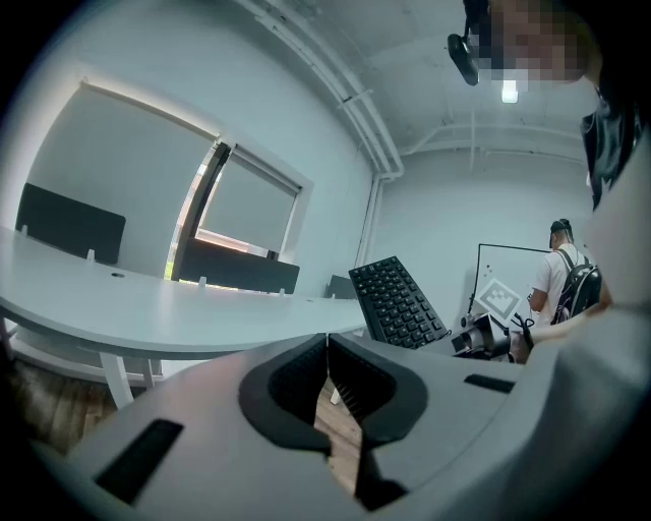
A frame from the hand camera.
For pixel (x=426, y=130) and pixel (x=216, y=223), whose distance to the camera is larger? Pixel (x=426, y=130).
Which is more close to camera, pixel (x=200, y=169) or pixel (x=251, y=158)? Pixel (x=200, y=169).
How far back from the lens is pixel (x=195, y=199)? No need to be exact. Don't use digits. Fifty-six centimetres.
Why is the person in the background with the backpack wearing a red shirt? Their shirt is white, not red.
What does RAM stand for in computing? Random access memory.
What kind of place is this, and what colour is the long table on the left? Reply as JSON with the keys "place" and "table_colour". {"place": "indoor room, like an office", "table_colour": "white"}
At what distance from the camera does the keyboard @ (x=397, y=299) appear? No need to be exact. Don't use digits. Twenty-seven centimetres.
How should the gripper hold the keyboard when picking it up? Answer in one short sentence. Grip it firmly by an edge, without pressing down on the keys.
